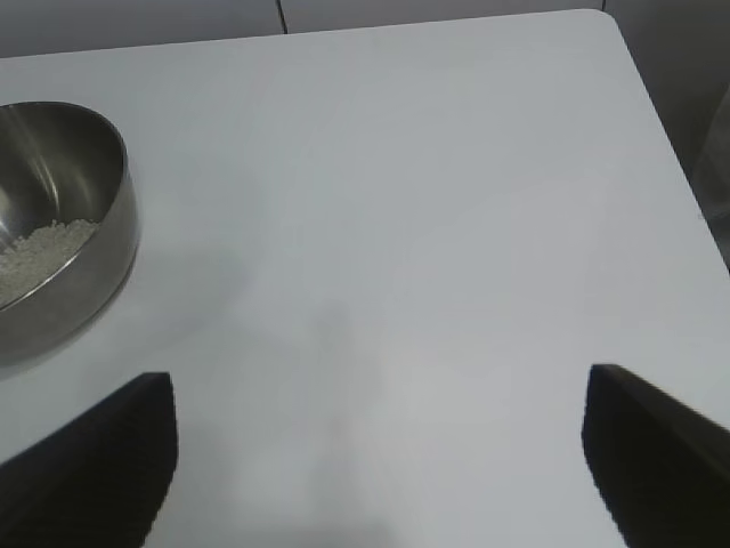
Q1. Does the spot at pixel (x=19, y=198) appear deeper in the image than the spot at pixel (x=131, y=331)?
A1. Yes.

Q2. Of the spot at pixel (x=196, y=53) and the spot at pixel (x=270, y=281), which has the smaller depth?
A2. The spot at pixel (x=270, y=281).

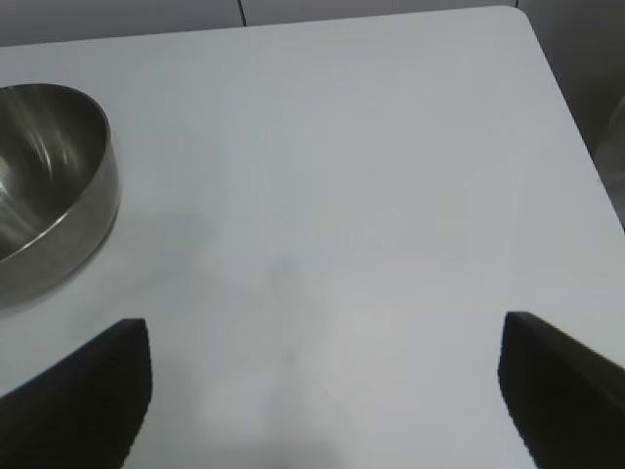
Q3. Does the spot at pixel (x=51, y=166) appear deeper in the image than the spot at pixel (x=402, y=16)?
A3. No.

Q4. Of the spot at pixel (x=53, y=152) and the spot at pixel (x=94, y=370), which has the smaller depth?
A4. The spot at pixel (x=94, y=370).

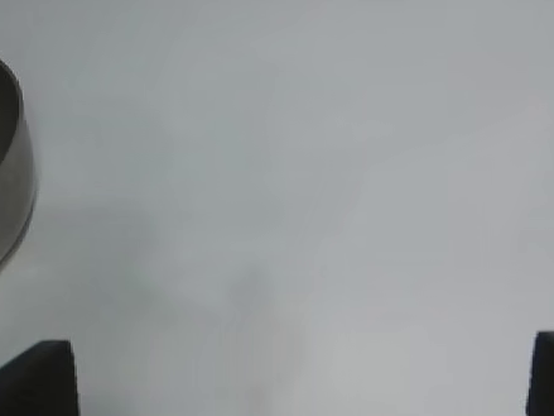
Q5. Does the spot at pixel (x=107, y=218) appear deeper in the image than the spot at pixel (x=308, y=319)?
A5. Yes.

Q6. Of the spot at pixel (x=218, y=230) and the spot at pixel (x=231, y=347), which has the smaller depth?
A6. The spot at pixel (x=231, y=347).

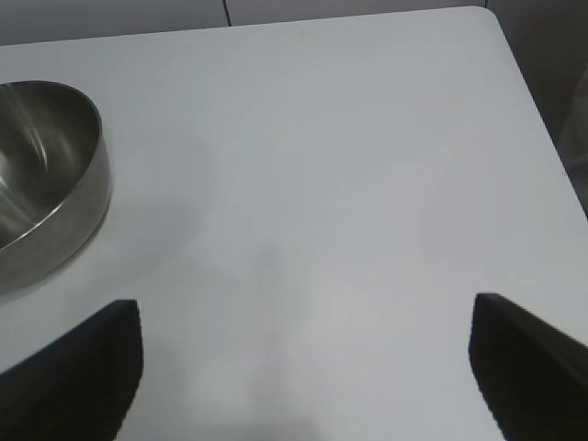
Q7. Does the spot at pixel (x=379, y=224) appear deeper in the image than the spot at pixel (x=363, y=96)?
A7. No.

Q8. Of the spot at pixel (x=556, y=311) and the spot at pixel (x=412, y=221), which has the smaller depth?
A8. The spot at pixel (x=556, y=311).

